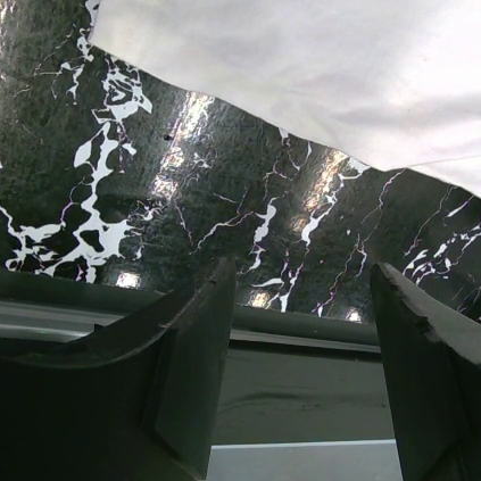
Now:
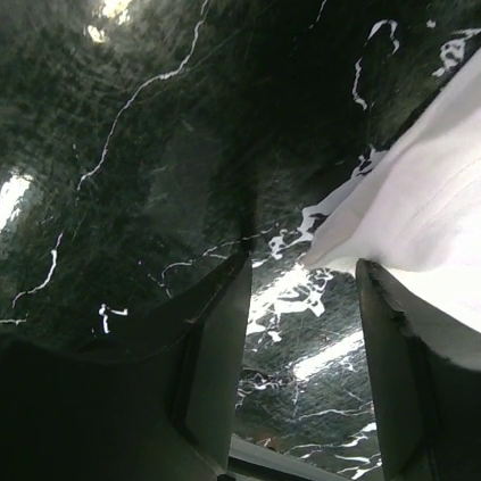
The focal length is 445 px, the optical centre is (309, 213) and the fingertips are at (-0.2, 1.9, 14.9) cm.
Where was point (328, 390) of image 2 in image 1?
[202, 200]
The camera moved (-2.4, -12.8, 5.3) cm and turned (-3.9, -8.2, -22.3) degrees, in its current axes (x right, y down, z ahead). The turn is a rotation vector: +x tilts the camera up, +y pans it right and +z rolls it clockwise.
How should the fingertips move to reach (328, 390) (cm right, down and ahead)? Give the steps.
In image 1: (202, 200)
Lens distortion: small
Without the rotation = (202, 200) rotated by (3.9, 8.2, 22.3) degrees = (284, 144)
Parallax in y = 144 - 390 = -246 px
Pixels from centre = 144 - 213 = -69 px
Depth = (focal length * move down - pixels from centre * move ahead) / parallax = (445 * (-12.8) - (-69) * 5.3) / (-246) = (-5696 - (-365.7)) / (-246) = -5330.3 / (-246) = 21.7 cm
Right of the camera = (x - centre x) * depth / focal length = (328 - 309) * 21.7 / 445 = 0.9 cm
Down from the camera = (y - centre y) * depth / focal length = (390 - 213) * 21.7 / 445 = 8.6 cm
From the fingertips = (right, down, depth) - fingertips = (0.9, 8.6, 21.7) - (-0.2, 1.9, 14.9) = (1.1, 6.7, 6.8) cm
Between the fingers? no
